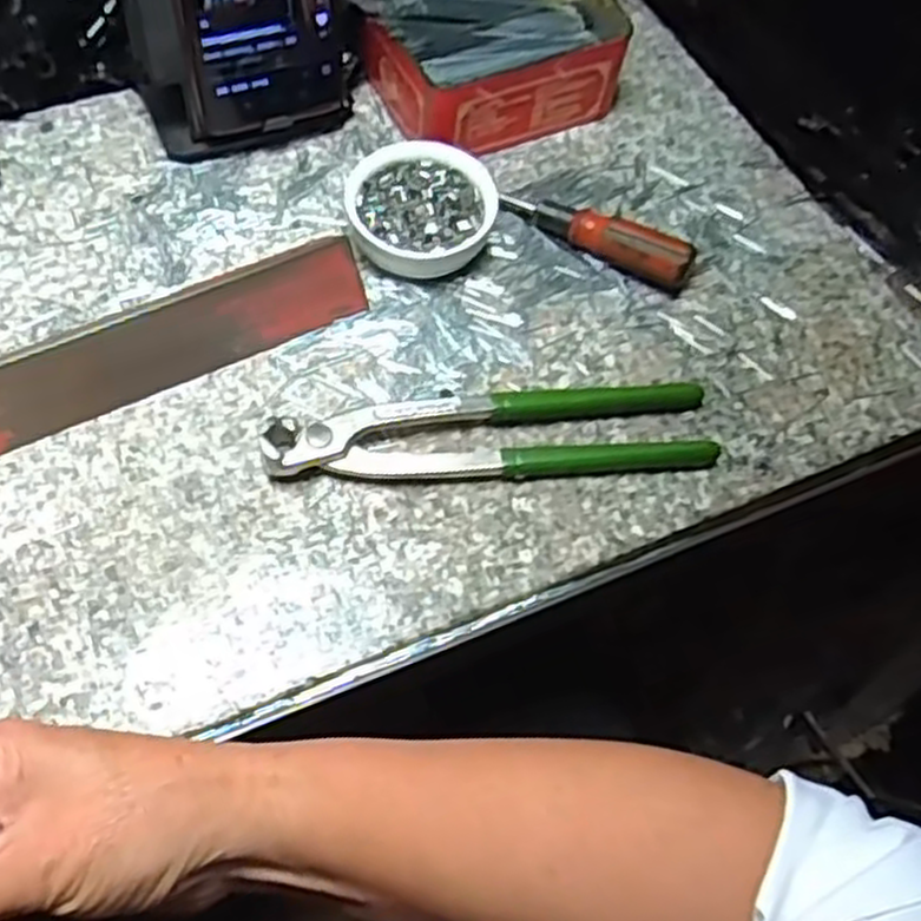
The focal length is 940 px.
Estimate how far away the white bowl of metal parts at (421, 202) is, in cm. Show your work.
Edges: (344, 211), (499, 211)
Actual span ~ 7.7 cm
Span in pixels = 499 - 344 = 155 px
Distance = focal length * actual span / span in pixels = 940 * 7.7 / 155 = 46.7 cm
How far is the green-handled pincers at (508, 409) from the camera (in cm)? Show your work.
Edges: (260, 452), (704, 400)
Actual span ~ 19.7 cm
Span in pixels = sqrt((704 - 260)**2 + (452 - 400)**2) = 447 px
Distance = focal length * actual span / span in pixels = 940 * 19.7 / 447 = 41.4 cm
